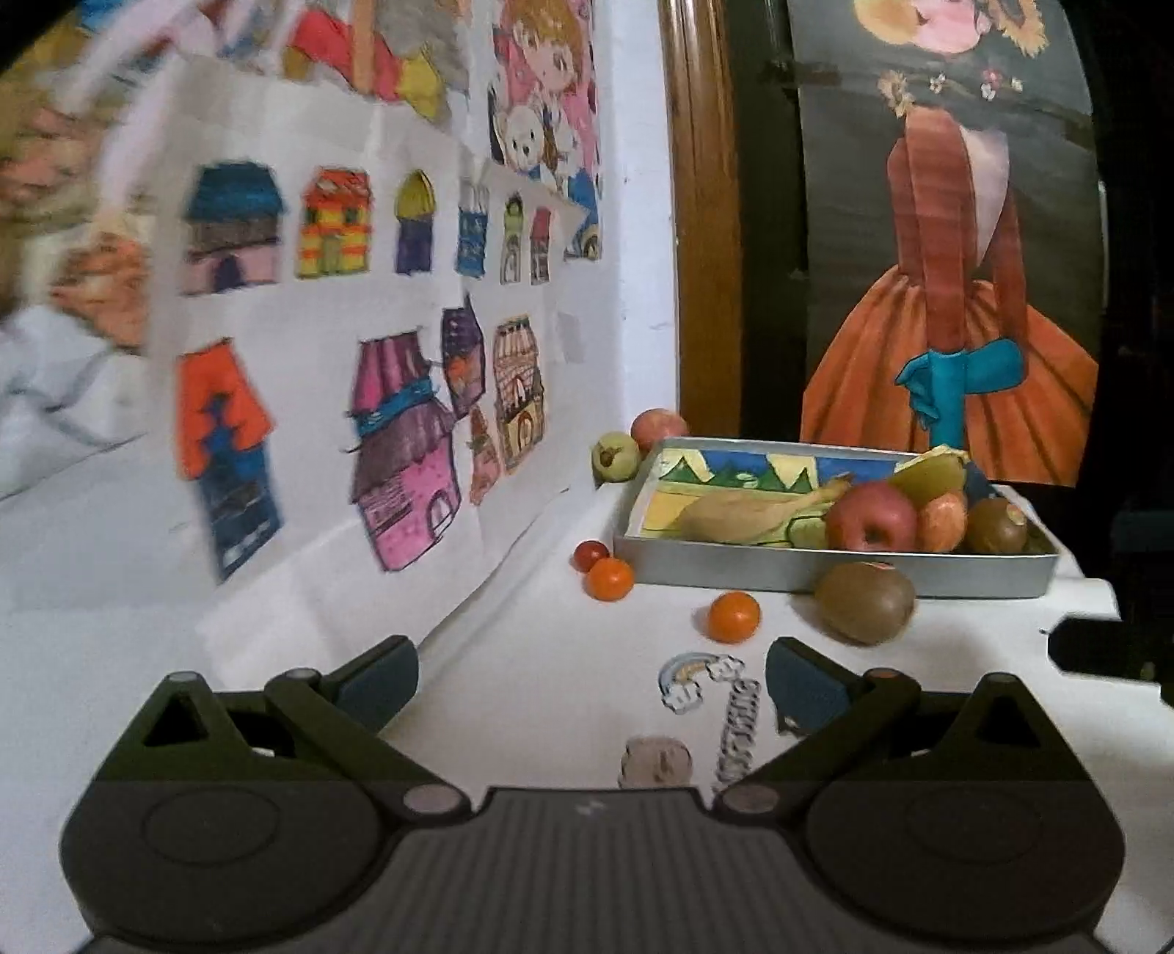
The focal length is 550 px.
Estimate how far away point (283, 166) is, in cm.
14.9
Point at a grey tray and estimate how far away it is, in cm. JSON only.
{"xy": [658, 561], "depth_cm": 37.9}
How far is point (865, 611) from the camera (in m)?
0.293
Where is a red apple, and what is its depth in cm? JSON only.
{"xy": [874, 518], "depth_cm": 33.9}
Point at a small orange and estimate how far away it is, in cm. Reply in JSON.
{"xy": [735, 614], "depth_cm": 31.5}
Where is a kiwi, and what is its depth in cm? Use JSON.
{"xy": [866, 601], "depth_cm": 29.5}
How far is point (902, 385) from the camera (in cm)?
77.9
